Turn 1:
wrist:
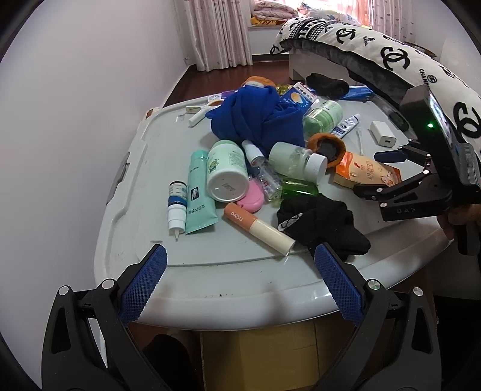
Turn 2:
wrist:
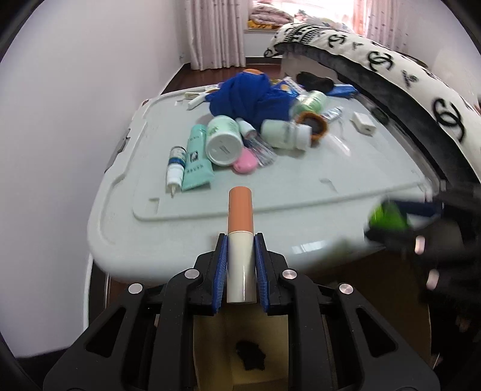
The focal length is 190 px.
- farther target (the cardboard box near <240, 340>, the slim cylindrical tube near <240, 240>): the cardboard box
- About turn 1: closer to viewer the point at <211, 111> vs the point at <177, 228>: the point at <177, 228>
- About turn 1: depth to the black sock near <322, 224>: 15.7 centimeters
